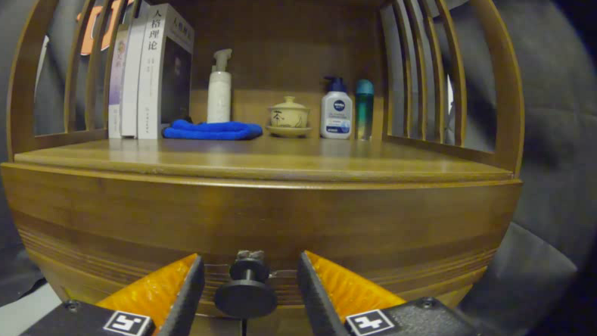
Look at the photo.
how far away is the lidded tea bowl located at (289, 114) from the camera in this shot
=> 41.2 cm
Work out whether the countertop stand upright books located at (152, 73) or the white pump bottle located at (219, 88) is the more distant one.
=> The white pump bottle
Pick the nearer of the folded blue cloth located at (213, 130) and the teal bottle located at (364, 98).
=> The folded blue cloth
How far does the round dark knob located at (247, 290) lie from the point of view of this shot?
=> 11.3 cm
